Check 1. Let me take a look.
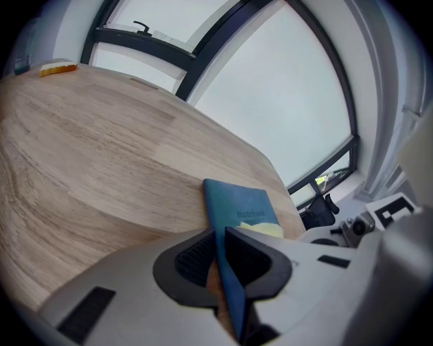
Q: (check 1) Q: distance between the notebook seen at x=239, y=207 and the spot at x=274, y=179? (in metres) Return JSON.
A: {"answer_m": 0.315}
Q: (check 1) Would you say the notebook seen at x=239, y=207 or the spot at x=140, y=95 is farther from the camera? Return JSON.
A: {"answer": "spot at x=140, y=95"}
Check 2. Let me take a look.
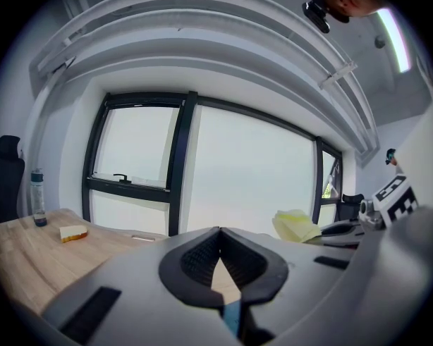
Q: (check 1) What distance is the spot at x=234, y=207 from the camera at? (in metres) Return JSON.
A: {"answer_m": 0.145}
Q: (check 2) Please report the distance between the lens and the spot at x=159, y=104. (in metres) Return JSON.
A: {"answer_m": 0.796}
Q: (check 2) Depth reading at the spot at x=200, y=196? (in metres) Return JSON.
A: {"answer_m": 0.873}
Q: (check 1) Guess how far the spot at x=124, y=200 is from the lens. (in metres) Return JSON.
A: {"answer_m": 0.077}
